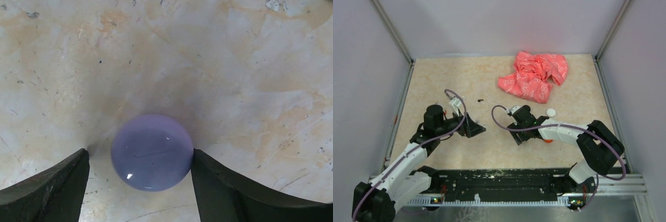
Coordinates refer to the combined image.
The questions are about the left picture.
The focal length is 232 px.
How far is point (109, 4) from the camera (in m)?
0.119
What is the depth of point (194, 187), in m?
0.131
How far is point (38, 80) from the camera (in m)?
0.132
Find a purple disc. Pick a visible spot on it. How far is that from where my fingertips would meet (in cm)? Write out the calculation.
Where the fingertips would meet: at (140, 153), depth ≈ 14.9 cm
Purple disc: at (152, 152), depth ≈ 12.9 cm
Forward = object depth - fingertip depth = 12.9 - 14.9 = -2.0 cm
Right of the fingertips ≈ 0.7 cm
Down from the fingertips ≈ -0.3 cm
Distance = sqrt(forward^2 + right^2 + down^2) = sqrt((-2.0)^2 + 0.7^2 + (-0.3)^2) = 2.1 cm
